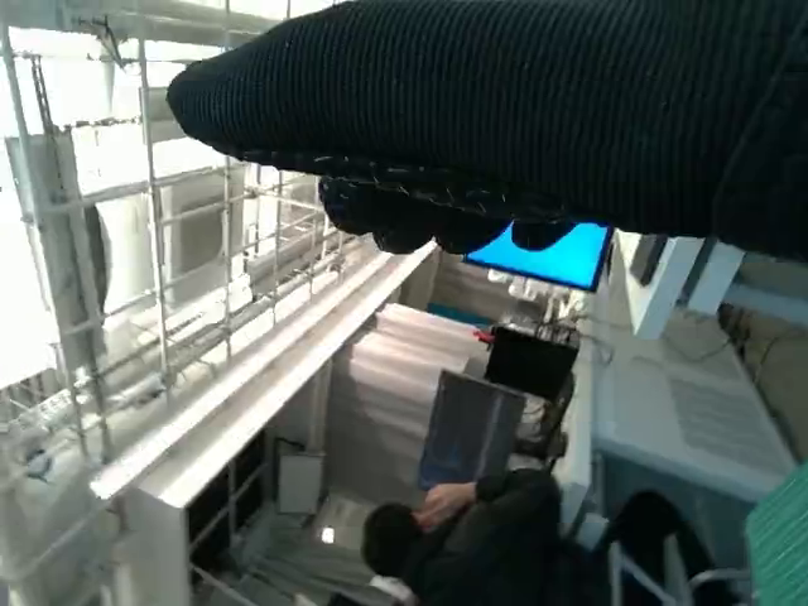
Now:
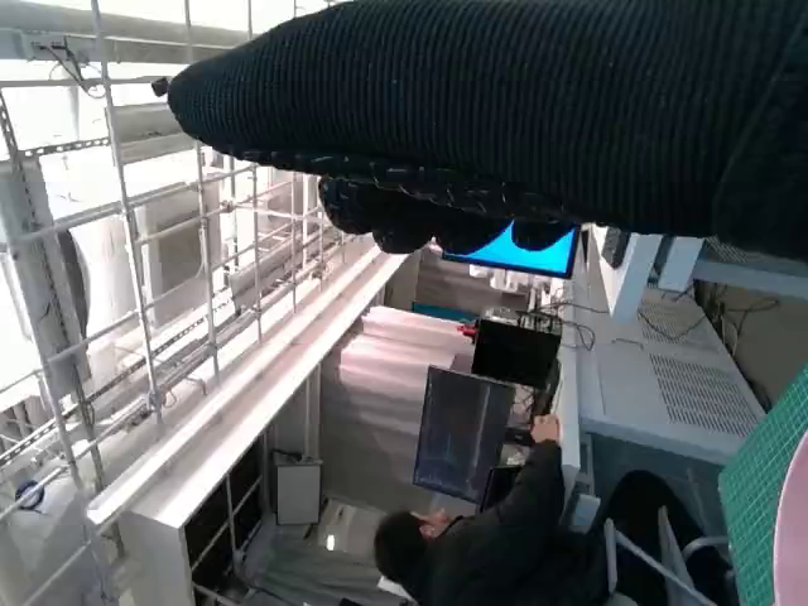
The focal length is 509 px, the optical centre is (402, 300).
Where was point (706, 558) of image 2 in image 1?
[714, 591]
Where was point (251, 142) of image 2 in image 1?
on the gripper
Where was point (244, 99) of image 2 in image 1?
on the gripper
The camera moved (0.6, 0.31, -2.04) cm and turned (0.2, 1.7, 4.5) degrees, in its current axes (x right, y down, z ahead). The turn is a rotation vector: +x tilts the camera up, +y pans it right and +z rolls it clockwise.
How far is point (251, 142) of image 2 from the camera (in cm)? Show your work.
Match in image 1: it moves with the camera, so can't triangulate
Depth ≈ 7.5 cm
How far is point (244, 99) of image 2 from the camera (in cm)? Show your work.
Match in image 1: it moves with the camera, so can't triangulate
Depth ≈ 7.2 cm
